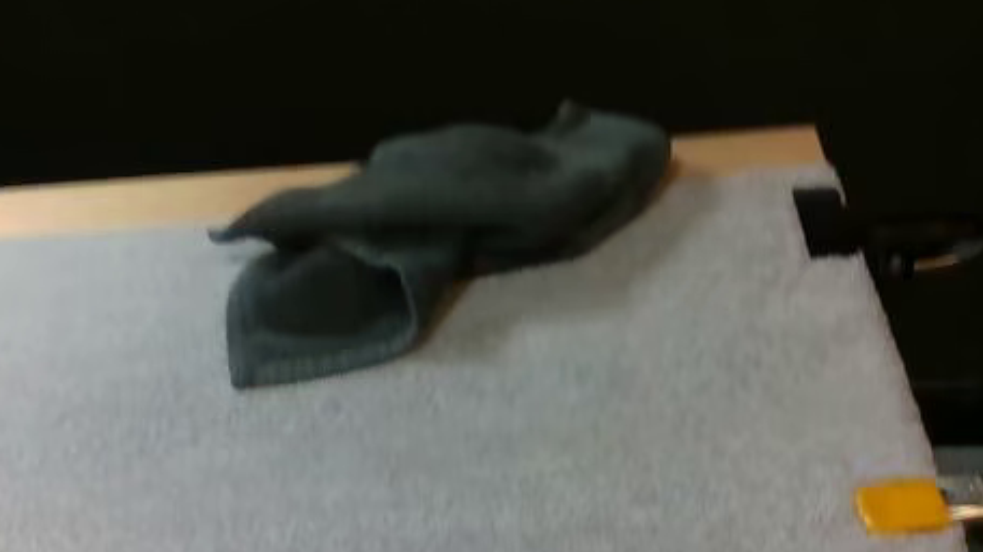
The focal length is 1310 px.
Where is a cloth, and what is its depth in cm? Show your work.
Position in the image: (451, 203)
Endpoints: (227, 326), (652, 125)
Size in the image = √((652 - 227)² + (326 - 125)²) = 470 px
Physical size ≈ 26.7 cm
Depth = focal length × physical size / size in the image = 1310 × 26.7 / 470 = 74.4 cm
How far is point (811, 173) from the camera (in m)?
0.775
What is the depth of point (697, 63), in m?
1.120
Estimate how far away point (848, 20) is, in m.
1.113
